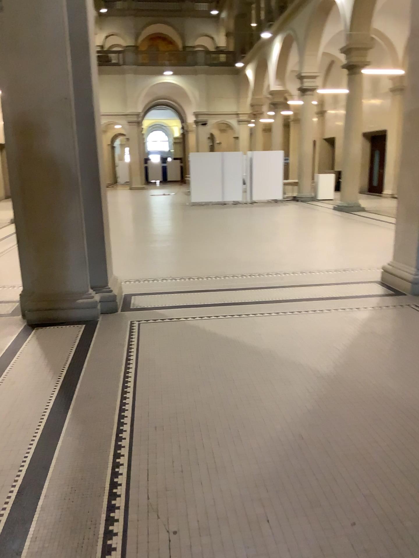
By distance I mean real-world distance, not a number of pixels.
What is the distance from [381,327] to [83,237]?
3090 millimetres

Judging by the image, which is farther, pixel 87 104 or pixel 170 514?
pixel 87 104

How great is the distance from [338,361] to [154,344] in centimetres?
154

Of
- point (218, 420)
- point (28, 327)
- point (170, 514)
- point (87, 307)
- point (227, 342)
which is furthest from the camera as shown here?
point (87, 307)

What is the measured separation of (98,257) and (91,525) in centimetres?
321

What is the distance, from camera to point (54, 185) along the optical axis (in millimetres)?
4500

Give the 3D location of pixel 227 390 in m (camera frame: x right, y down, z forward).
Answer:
(0.13, 0.81, 3.20)

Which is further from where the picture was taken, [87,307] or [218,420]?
[87,307]

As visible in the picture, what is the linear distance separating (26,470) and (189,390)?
3.88 ft

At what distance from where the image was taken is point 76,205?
468cm

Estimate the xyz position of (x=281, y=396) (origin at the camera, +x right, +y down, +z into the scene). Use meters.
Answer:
(0.49, 0.83, 3.09)

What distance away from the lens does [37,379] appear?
3.41 m

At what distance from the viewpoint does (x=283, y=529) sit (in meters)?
1.97

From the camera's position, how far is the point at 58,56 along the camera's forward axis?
4.29 metres

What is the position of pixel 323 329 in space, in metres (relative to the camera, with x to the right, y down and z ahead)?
(1.07, 0.53, 4.30)

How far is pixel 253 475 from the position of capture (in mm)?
2316

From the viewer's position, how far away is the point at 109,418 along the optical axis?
2875 millimetres

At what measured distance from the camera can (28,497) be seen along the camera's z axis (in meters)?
2.18

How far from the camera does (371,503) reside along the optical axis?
83.2 inches

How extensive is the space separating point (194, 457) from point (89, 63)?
3886 mm

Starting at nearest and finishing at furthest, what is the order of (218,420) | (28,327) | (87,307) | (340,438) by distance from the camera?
1. (340,438)
2. (218,420)
3. (28,327)
4. (87,307)

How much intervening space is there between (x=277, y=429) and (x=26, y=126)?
3519 mm

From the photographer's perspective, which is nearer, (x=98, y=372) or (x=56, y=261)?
(x=98, y=372)
